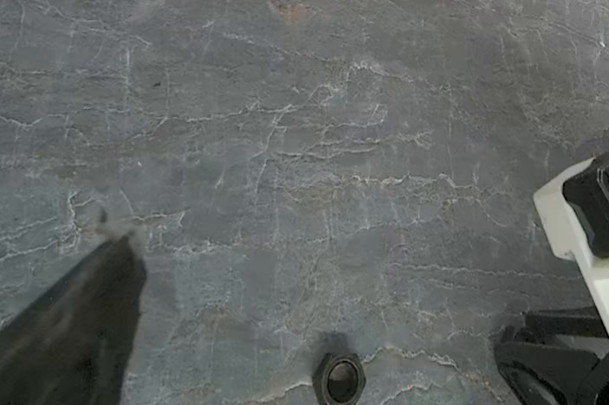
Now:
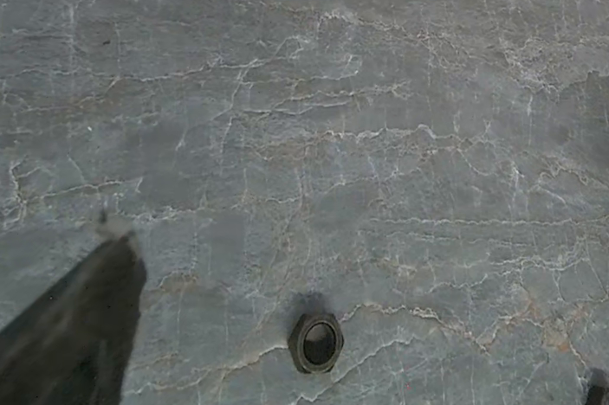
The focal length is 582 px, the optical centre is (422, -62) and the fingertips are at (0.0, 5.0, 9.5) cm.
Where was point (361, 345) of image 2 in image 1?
[382, 388]
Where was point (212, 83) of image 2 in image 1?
[250, 126]
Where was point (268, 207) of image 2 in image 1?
[298, 246]
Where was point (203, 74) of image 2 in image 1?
[241, 117]
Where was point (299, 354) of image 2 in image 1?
[323, 392]
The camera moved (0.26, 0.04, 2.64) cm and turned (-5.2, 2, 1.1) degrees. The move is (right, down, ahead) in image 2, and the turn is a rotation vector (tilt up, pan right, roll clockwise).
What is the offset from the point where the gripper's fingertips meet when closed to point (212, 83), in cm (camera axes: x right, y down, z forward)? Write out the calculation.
Match in image 1: (250, 126)
Lens distortion: small
With the camera's turn undone = (250, 126) rotated by (5.2, -2, -1.1) degrees = (235, 74)
Parallax in x = 235 − 212 = 23 px
Pixels from centre = 235 − 422 = -187 px
Depth = (focal length × move right − pixels from centre × move ahead) / parallax = (582 × 0.26 − (-187) × 2.64) / 23 = (151.32 − (-493.68)) / 23 = 645 / 23 = 28.0 cm
Right of the camera ≈ -10.1 cm
Down from the camera ≈ 6.6 cm
From the fingertips = (right, down, depth) − fingertips = (-10.1, 6.6, 28.0) − (0.0, 5.0, 9.5) = (-10.1, 1.6, 18.5) cm
Between the fingers? no
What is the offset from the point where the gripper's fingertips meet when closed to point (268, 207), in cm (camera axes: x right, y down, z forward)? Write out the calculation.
Match in image 1: (298, 246)
Lens distortion: small, but non-square pixels can throw off triangulation
Estimated depth ≈ 27.0 cm
Right of the camera ≈ -7.1 cm
Down from the camera ≈ 11.7 cm
From the fingertips = (right, down, depth) − fingertips = (-7.1, 11.7, 27.0) − (0.0, 5.0, 9.5) = (-7.1, 6.7, 17.5) cm
Between the fingers? no
